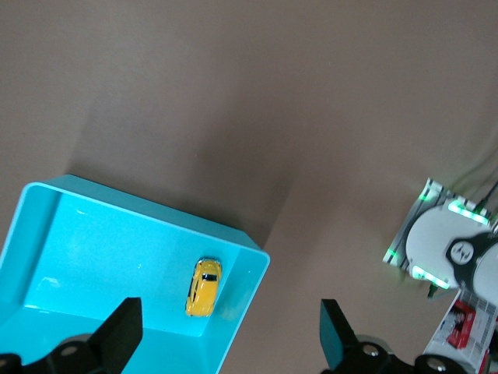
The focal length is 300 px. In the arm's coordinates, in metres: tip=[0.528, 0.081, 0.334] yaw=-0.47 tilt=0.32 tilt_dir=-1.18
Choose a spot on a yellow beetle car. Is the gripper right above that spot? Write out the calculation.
Yellow beetle car: at (205, 284)
Where the gripper would land: (192, 170)
Gap right in the picture ≈ 0.004 m
Gap up in the picture ≈ -0.184 m
Picture right, in the arm's axes = (cos(yaw), sin(yaw)) = (cos(-0.47), sin(-0.47)) = (0.892, -0.453)
Picture up, in the arm's axes = (-sin(yaw), cos(yaw)) = (0.453, 0.892)
Move = gap right × picture right + gap up × picture up = 0.004 × (0.892, -0.453) + (-0.184) × (0.453, 0.892) = (-0.080, -0.166) m
New position = tip + move = (0.528, 0.081) + (-0.080, -0.166) = (0.448, -0.085) m
Length of the move = √((-0.080)² + (-0.166)²) = 0.184 m
Lined up (within 0.02 m)? 0.184 ≥ 0.02, so no
